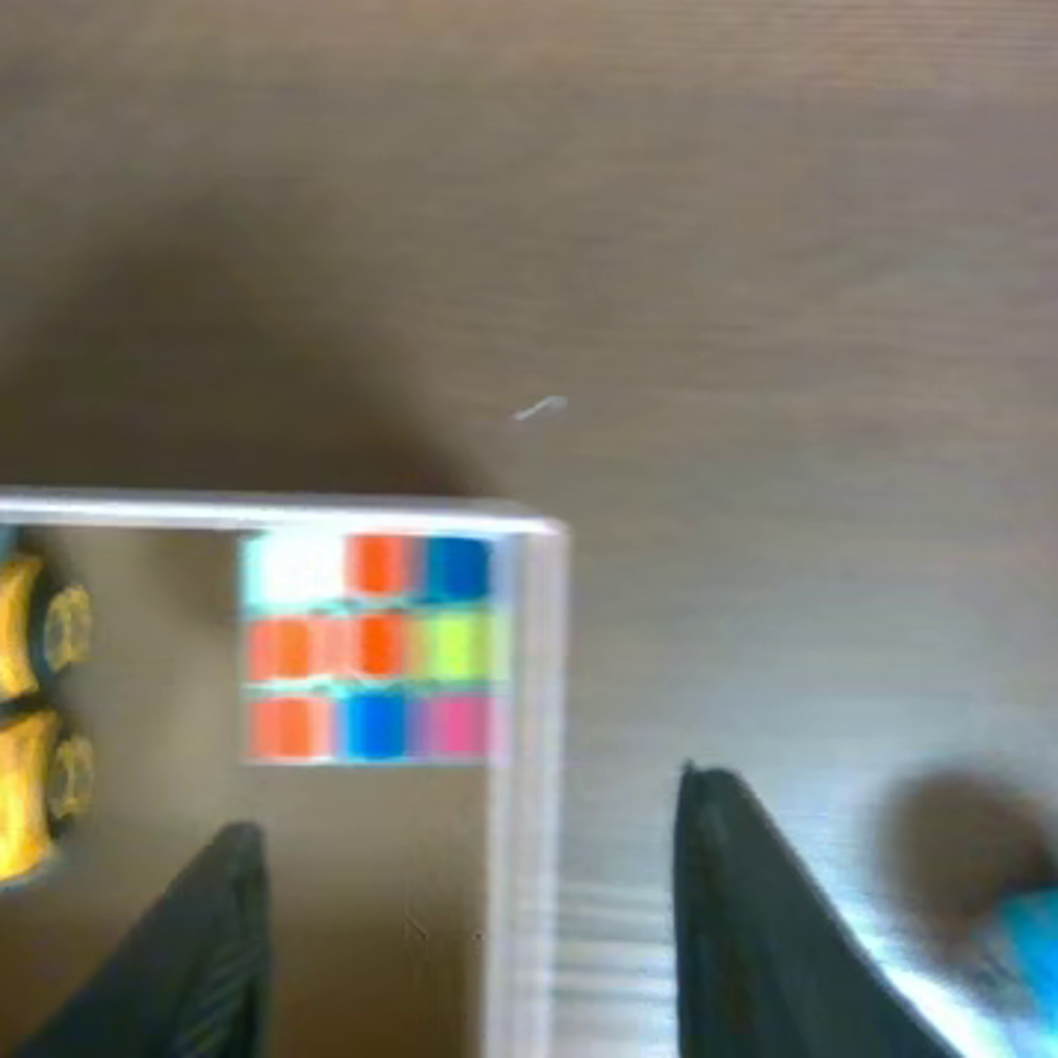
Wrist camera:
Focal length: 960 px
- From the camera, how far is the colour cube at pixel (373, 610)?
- around 23.7 cm
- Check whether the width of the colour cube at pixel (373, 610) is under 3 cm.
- no
